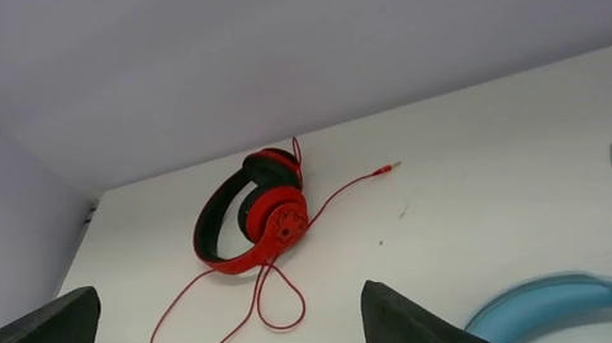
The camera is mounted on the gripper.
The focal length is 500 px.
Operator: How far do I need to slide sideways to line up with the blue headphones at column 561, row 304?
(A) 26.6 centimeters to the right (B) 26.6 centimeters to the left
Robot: (A) 26.6 centimeters to the right
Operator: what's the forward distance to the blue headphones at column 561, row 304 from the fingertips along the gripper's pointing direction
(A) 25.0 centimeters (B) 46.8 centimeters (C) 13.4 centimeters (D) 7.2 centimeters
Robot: (C) 13.4 centimeters
